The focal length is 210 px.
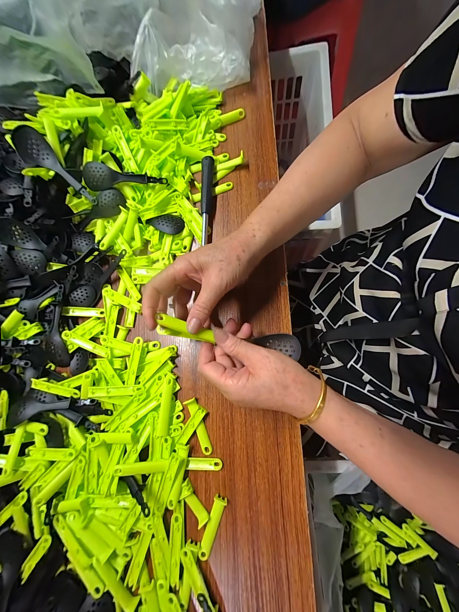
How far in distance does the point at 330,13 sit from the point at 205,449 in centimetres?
134.9

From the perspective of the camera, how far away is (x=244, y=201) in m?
0.368

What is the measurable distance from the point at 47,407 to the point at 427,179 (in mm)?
537

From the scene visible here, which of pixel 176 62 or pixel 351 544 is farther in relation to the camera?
pixel 351 544

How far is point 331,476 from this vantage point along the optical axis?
42.3 cm

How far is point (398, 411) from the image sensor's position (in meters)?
0.350

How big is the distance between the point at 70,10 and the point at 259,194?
1.227 feet

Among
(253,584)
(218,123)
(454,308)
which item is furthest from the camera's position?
(218,123)

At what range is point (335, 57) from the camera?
92.7 cm

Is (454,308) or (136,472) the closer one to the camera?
(454,308)

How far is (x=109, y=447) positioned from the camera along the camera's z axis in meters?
0.289

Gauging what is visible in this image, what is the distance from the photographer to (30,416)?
29.1 cm

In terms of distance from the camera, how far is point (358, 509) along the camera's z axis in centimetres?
55.3

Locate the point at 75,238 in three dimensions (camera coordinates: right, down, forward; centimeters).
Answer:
(-26.3, -11.2, 37.5)

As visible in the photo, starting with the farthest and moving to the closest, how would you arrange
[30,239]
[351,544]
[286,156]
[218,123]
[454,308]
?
[286,156], [351,544], [218,123], [30,239], [454,308]

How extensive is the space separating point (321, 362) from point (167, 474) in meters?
0.338

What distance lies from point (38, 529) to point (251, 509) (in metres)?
0.284

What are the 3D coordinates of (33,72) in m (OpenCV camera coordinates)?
(-0.295, -0.350, 0.346)

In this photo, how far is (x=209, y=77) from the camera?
0.394 meters

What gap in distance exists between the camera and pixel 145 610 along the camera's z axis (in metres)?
0.246

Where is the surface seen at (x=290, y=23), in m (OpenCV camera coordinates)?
(0.197, -0.912, 0.748)

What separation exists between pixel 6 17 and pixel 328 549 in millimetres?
990

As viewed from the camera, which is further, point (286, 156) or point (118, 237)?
point (286, 156)
